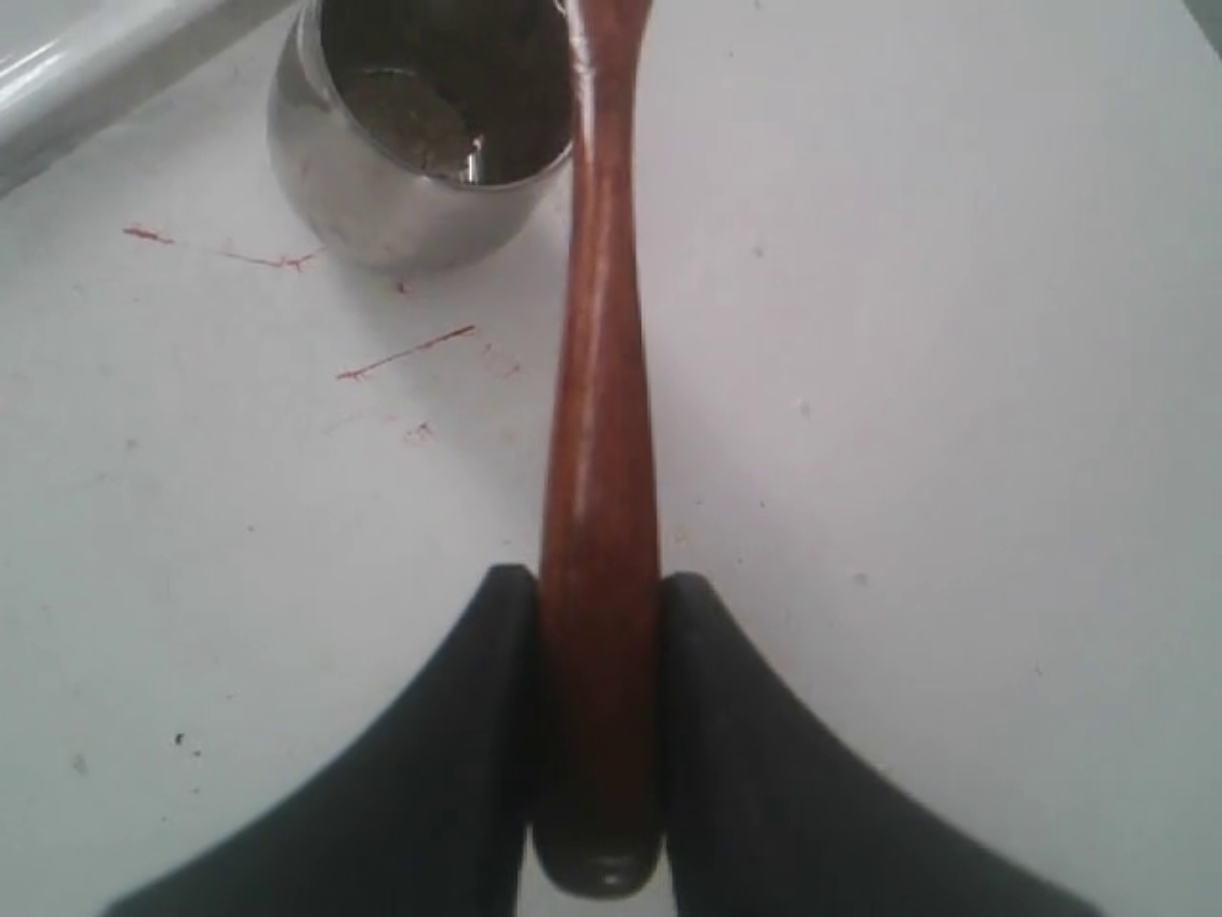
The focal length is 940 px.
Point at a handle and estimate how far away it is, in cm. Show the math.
Location: (600, 593)
Edges: (552, 448), (652, 448)
Size in pixels = 652 - 552 = 100 px
Real size ≈ 1.2 cm
Depth = focal length × real size / size in pixels = 940 × 1.2 / 100 = 11.3 cm
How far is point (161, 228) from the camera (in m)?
0.276
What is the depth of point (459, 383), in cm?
30.2
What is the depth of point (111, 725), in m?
0.244
